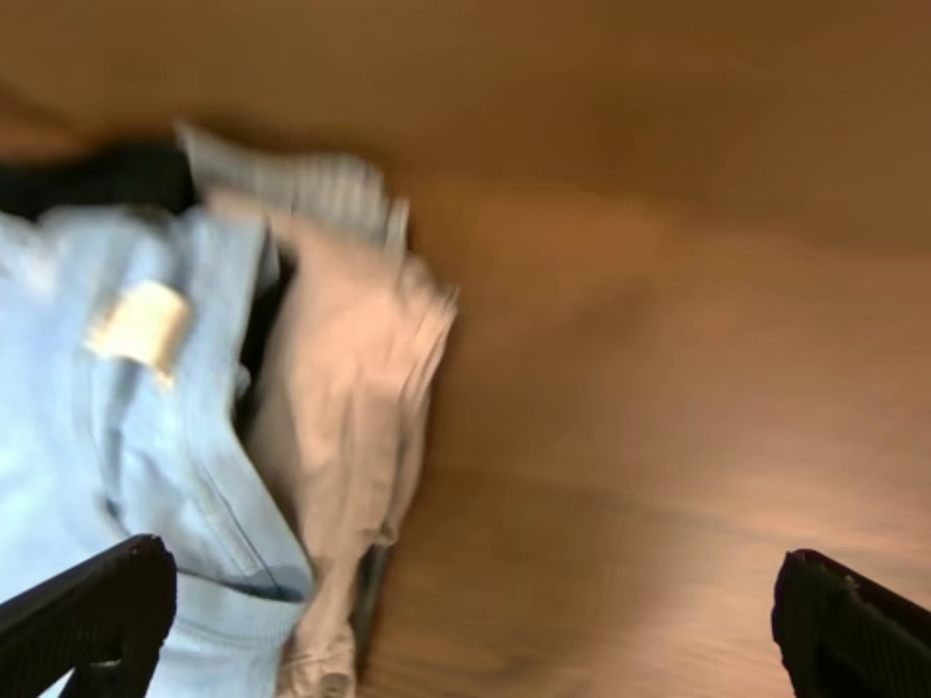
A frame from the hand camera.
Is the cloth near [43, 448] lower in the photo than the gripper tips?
no
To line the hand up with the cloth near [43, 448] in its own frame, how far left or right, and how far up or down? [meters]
left: 0.150 m, down: 0.054 m
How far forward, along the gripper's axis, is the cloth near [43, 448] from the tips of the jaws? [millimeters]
~108 mm
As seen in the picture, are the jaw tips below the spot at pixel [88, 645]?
no
